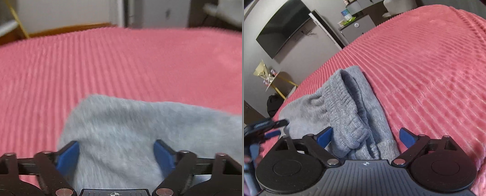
Along the optical axis, the pale chair near (x=236, y=7) is offset behind the spot at (x=184, y=177) by 96 cm.
Between the spot at (x=184, y=177) and the pink ribbed bedspread near (x=45, y=80), the distance is 29 cm.
The camera sees the grey cabinet near (x=161, y=7) at a depth of 125 cm.
When the spot at (x=123, y=48) and the spot at (x=195, y=32) are compared by camera distance, the farther is the spot at (x=195, y=32).
Between the spot at (x=42, y=10) and the pink ribbed bedspread near (x=45, y=80), the object deeper in the scene is the spot at (x=42, y=10).
